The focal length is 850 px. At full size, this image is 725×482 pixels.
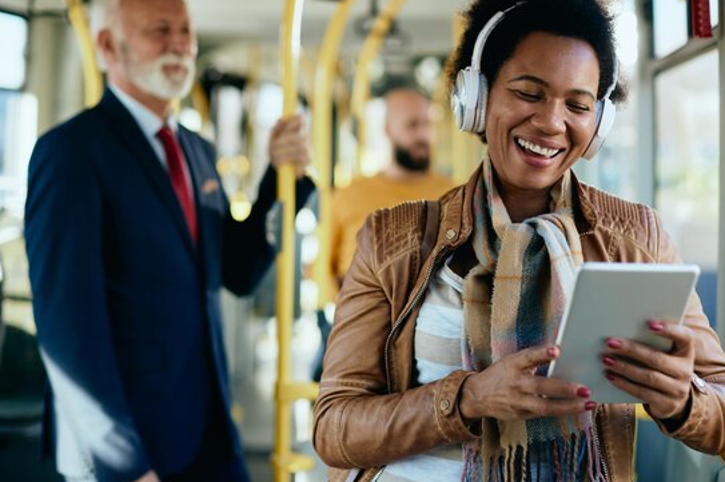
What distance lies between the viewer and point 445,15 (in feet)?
22.1

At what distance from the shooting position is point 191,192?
7.73 ft

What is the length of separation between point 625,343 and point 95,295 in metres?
1.29

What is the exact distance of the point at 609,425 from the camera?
1.39 m

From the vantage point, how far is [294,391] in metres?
2.56

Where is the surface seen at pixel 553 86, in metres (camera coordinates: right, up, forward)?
(0.31, 0.25, 1.38)

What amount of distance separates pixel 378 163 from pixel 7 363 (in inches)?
341

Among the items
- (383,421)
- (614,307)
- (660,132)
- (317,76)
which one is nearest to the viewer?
(614,307)

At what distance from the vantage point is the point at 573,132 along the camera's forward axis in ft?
4.59

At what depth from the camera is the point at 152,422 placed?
215 centimetres

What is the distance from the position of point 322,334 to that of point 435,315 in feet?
8.24

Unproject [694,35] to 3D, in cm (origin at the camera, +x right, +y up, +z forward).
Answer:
(70, 43, 178)

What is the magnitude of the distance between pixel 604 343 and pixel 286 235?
1521 millimetres

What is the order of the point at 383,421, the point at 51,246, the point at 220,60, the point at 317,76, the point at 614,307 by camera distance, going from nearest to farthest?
the point at 614,307 → the point at 383,421 → the point at 51,246 → the point at 317,76 → the point at 220,60

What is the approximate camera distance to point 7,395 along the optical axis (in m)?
3.47

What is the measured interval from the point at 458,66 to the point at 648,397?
28.2 inches

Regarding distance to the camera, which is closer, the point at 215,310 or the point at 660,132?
the point at 215,310

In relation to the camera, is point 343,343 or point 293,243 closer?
point 343,343

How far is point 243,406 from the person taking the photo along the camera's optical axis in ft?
19.5

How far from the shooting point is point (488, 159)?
1496 millimetres

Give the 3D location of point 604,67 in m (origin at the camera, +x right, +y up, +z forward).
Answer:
(0.41, 0.30, 1.45)

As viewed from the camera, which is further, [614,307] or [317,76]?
[317,76]

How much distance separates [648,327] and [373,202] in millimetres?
2828
